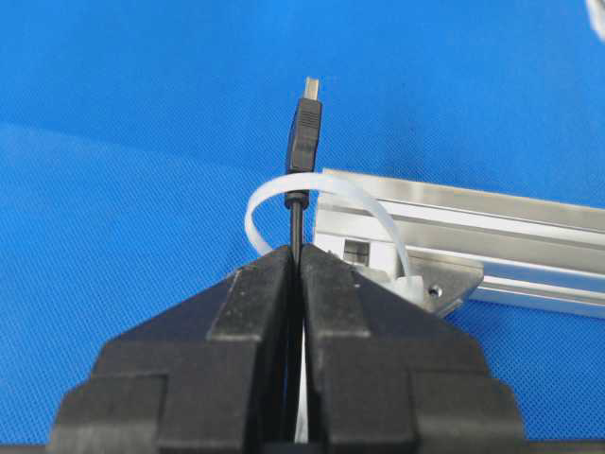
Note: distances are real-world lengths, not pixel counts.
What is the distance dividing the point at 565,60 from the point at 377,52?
0.278 feet

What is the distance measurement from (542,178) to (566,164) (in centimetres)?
1.4

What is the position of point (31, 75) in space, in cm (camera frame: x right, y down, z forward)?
(-10.8, -6.5, 24.8)

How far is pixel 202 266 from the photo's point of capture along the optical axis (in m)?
0.209

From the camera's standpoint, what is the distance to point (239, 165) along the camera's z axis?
23.1 cm

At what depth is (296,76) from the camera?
257mm

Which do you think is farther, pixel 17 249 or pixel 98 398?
pixel 17 249

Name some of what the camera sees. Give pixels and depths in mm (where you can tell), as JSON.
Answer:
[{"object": "plug", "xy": [305, 134], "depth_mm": 152}, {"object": "wire", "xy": [295, 222]}]

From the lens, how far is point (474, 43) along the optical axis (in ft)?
0.901

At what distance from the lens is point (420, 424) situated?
7.7 centimetres

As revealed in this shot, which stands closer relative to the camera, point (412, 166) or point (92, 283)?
point (92, 283)

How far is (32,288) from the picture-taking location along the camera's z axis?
7.93 inches

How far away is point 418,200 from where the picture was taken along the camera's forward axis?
19.5 centimetres

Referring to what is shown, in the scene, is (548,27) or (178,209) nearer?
(178,209)

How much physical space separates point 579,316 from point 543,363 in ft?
0.076

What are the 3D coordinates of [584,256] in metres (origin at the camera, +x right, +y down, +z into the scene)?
(0.088, 0.006, 0.188)

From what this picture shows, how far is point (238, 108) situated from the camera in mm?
246

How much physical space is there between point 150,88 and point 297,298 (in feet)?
0.481
